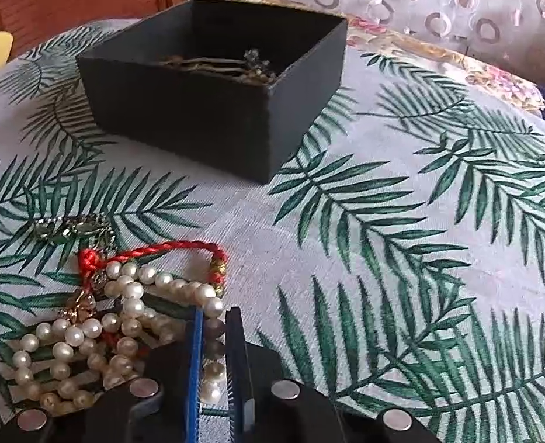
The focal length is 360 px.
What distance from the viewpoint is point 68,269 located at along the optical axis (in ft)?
0.476

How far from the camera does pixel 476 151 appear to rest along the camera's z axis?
22.0 cm

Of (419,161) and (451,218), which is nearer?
(451,218)

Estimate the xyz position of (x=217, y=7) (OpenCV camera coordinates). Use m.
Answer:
(-0.037, -0.169, 0.246)

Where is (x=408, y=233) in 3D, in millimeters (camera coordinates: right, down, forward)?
(67, 5, 168)

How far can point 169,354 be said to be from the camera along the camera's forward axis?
88mm

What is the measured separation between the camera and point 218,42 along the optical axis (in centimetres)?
26.3

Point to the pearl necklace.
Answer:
[98,343]

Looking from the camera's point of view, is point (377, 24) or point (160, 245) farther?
point (377, 24)

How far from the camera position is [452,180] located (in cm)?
19.7

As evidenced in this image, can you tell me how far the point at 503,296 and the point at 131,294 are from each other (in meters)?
0.168

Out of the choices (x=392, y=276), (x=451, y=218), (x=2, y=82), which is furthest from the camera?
(x=2, y=82)

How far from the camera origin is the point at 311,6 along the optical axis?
1.852m

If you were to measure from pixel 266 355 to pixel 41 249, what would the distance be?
0.129 meters

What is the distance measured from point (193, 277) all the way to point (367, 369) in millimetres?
80

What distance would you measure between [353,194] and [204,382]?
11.8cm

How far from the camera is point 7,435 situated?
50 mm

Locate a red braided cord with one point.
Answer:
(145,253)

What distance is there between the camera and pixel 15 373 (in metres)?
0.104
